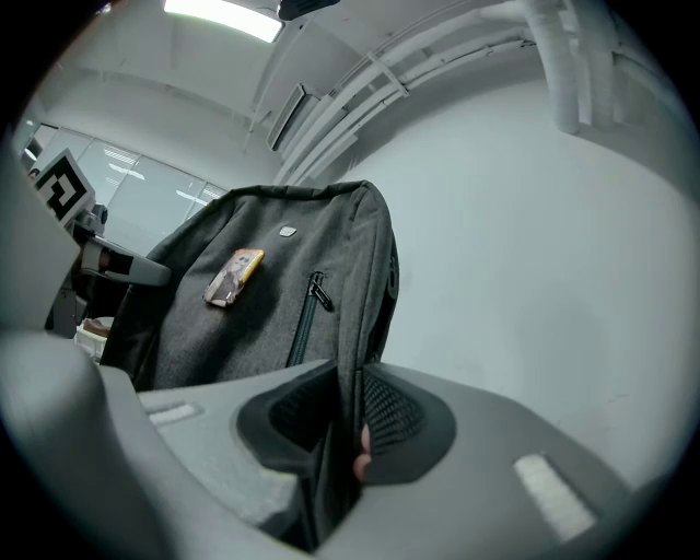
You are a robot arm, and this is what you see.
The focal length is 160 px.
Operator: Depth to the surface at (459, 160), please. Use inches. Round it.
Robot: 25in
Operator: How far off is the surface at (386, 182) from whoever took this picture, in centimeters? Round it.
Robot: 105cm
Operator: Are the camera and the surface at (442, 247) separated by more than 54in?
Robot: no
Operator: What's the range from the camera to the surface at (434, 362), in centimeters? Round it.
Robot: 50cm
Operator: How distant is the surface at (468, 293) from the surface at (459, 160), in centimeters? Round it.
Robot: 69cm
